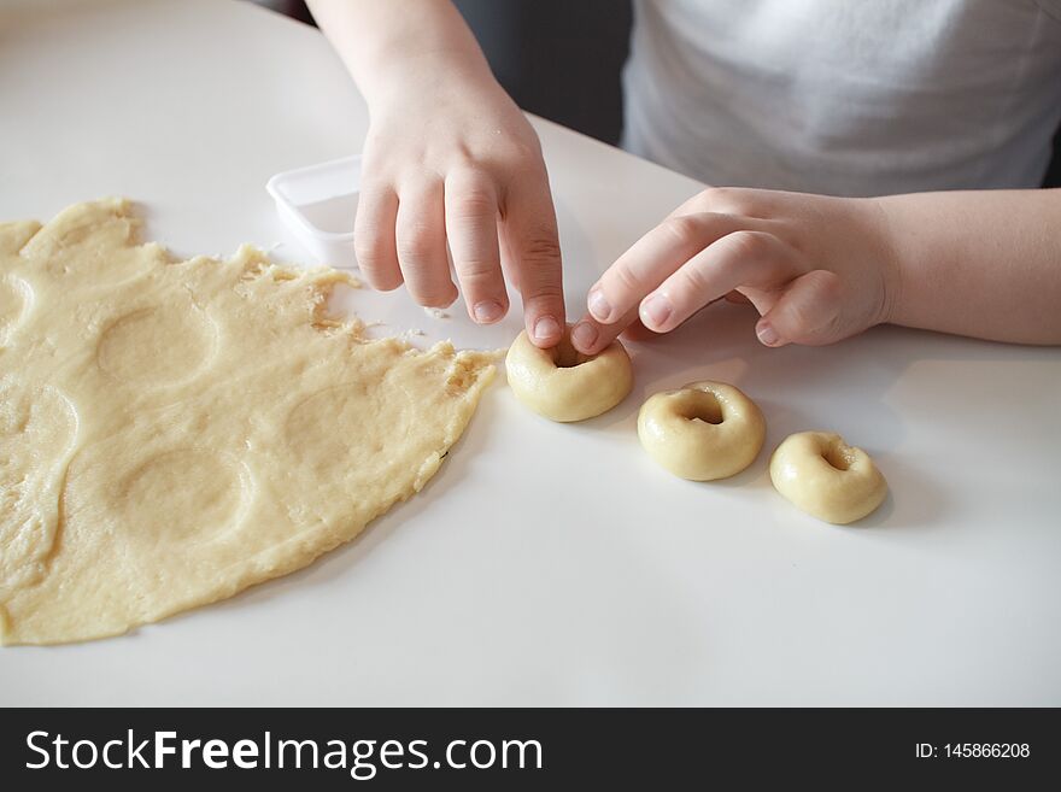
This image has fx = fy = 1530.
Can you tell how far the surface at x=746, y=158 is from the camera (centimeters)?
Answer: 78.0
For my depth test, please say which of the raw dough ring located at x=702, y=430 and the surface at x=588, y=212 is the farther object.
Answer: surface at x=588, y=212
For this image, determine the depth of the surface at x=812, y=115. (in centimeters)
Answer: 74.4
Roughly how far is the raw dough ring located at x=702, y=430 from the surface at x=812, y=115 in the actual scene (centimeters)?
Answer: 24.3
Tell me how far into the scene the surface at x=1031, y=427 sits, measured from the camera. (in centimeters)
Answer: 59.1
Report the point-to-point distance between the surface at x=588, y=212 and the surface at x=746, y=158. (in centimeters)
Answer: 13.7
